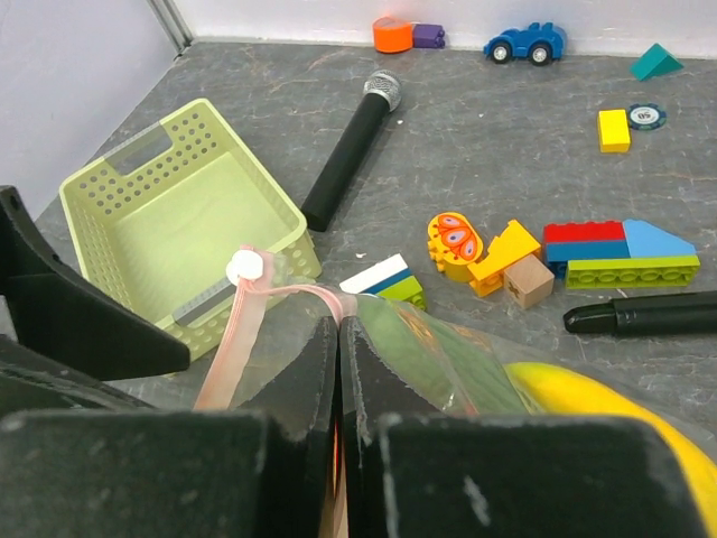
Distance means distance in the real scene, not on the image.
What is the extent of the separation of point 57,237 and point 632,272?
683mm

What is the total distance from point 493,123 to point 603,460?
0.581 meters

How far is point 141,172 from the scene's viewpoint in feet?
2.002

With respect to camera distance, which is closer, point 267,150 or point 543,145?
point 543,145

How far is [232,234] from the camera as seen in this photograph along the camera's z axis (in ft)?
1.849

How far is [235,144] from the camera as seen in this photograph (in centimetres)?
55.0

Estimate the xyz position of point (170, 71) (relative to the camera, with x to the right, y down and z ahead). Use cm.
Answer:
(-32.3, -34.0, 82.0)

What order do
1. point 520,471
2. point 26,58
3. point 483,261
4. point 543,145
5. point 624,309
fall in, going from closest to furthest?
point 520,471, point 624,309, point 483,261, point 543,145, point 26,58

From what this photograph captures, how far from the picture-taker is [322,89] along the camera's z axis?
2.251 ft

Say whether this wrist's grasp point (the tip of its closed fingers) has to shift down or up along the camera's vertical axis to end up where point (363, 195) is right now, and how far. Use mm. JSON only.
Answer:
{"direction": "up", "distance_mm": 101}

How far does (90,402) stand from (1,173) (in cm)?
71.0

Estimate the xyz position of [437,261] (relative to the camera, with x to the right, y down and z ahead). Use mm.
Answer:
(74, -7, 461)

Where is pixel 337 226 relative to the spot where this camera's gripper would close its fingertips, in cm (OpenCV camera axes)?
(-1.7, -6.4, 38.6)

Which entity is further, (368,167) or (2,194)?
(368,167)

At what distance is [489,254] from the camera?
43.4 cm

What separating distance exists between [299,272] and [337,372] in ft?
1.233

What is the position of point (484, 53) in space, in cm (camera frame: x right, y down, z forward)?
(16.3, -28.0, 63.2)

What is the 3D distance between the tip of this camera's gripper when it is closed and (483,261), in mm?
306

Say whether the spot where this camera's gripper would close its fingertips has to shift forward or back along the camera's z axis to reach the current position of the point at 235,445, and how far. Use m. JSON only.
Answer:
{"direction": "back", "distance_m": 0.117}

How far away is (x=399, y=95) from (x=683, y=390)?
426 mm

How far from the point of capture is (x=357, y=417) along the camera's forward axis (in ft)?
0.245

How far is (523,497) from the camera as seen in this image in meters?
0.031

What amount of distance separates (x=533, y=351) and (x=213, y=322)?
28.4 centimetres

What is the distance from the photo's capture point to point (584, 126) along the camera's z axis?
20.93 inches

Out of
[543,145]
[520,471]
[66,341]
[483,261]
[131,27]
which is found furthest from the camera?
[131,27]

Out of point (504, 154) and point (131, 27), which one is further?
point (131, 27)

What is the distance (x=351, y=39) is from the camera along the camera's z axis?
2.421 ft
